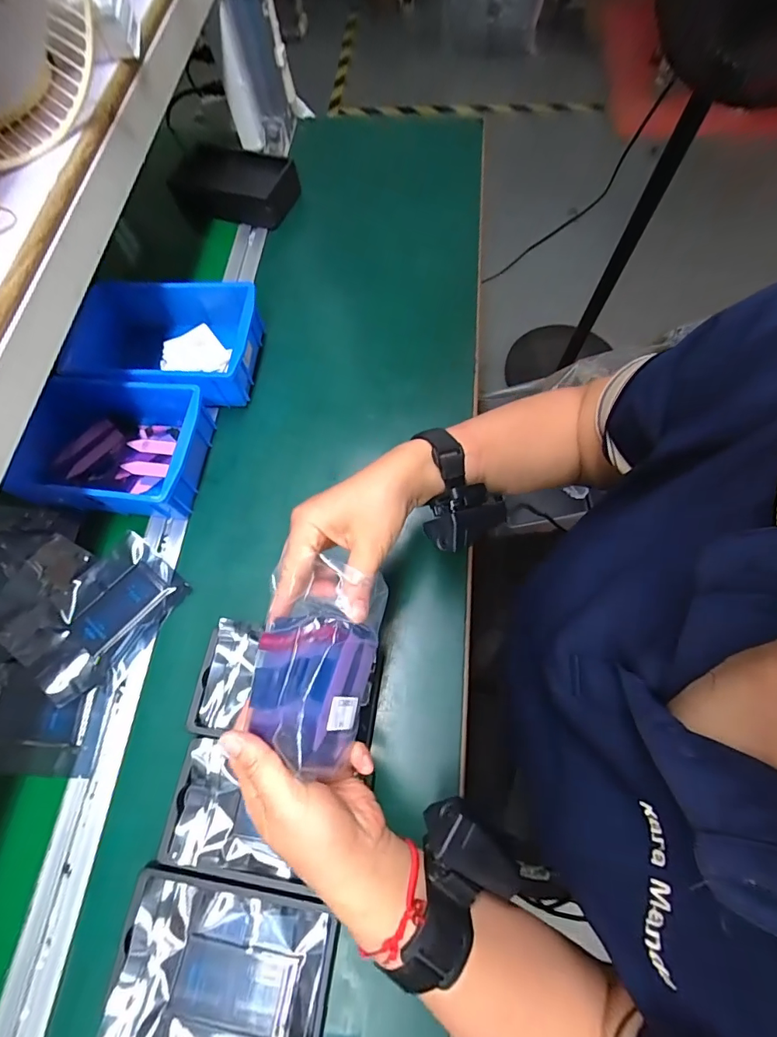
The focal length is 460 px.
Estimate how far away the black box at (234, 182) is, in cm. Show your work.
Edges: (172, 172), (299, 196)
Real size ≈ 18.6 cm
Size in the image = √((299 − 172)² + (196 − 172)²) = 129 px
Distance from the camera = focal length × real size / size in the image = 460 × 18.6 / 129 = 66.3 cm
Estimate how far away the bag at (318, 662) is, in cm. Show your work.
Edges: (342, 549), (289, 769)
Real size ≈ 15.1 cm
Size in the image = √((342 − 289)² + (769 − 549)²) = 226 px
Distance from the camera = focal length × real size / size in the image = 460 × 15.1 / 226 = 30.7 cm
